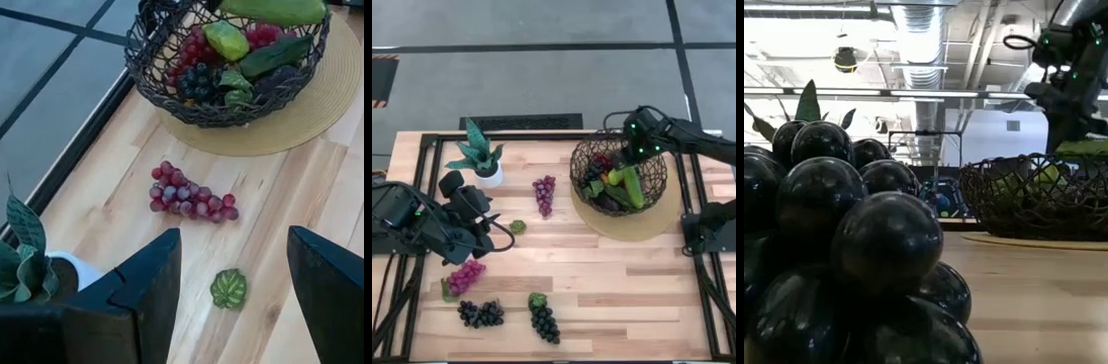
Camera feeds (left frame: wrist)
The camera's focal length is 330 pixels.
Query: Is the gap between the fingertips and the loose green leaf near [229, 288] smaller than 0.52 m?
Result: Yes.
